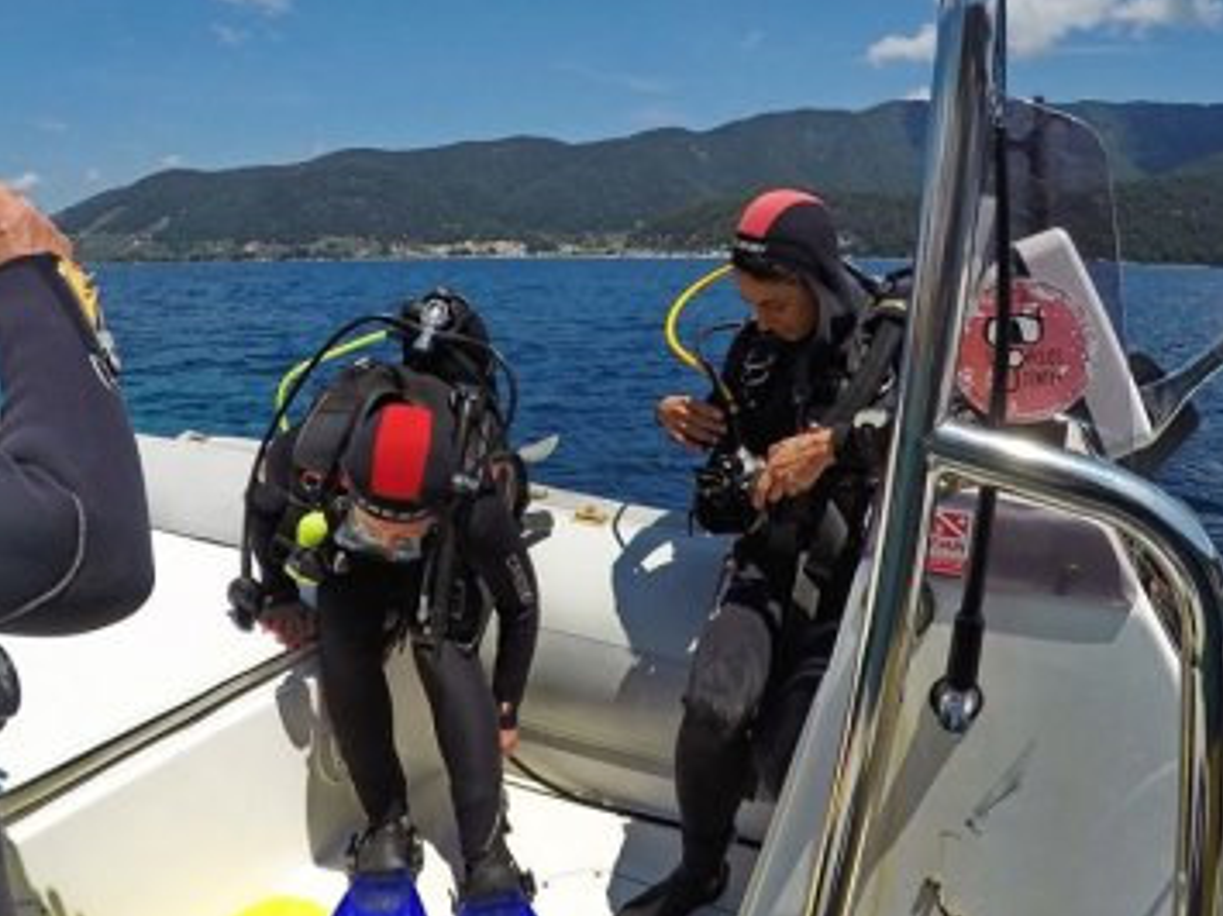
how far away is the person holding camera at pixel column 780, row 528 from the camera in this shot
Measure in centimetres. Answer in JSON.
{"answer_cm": 253.3}

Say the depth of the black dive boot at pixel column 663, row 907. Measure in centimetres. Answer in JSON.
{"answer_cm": 260.4}

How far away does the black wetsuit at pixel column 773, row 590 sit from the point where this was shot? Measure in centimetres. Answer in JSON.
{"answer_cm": 255.4}

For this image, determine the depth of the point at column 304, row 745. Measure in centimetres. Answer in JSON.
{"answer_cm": 286.6}

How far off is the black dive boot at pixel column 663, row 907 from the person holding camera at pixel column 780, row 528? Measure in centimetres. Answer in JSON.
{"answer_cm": 73.9}

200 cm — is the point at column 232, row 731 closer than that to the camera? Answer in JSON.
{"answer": false}

